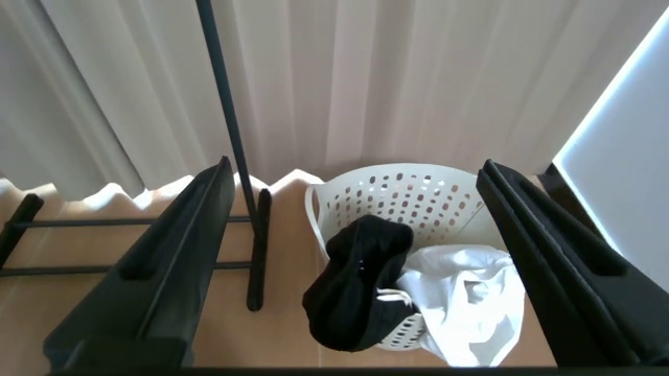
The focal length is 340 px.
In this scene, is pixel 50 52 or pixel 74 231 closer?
pixel 50 52

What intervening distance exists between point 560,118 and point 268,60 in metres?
0.91

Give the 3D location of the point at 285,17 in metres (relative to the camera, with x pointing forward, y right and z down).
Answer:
(0.812, -0.116, -0.409)

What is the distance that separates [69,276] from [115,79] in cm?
56.8

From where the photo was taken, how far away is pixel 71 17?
2.400ft

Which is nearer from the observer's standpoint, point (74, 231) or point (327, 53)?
point (327, 53)

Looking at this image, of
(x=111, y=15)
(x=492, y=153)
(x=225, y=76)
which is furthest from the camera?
(x=492, y=153)

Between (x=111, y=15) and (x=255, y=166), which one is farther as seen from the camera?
(x=255, y=166)

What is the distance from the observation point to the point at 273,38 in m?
0.83

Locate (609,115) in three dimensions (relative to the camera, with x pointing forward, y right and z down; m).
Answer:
(0.986, 0.801, -0.211)

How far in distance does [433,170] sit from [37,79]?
3.366 ft

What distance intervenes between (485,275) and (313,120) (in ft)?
2.08

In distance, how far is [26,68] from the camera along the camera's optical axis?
82.9 centimetres

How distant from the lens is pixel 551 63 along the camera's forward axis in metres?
0.91

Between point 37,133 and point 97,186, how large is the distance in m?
0.25

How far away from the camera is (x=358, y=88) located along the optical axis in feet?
3.08

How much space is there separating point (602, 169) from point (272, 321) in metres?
1.05

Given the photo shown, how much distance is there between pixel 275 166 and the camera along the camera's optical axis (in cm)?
112.3

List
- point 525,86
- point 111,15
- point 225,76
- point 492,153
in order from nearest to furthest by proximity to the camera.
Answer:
point 225,76
point 111,15
point 525,86
point 492,153

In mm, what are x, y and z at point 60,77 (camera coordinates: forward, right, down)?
(836, -683, -273)

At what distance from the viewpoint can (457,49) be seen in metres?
0.86

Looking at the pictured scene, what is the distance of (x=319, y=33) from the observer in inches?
32.02

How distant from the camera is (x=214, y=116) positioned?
0.99 m
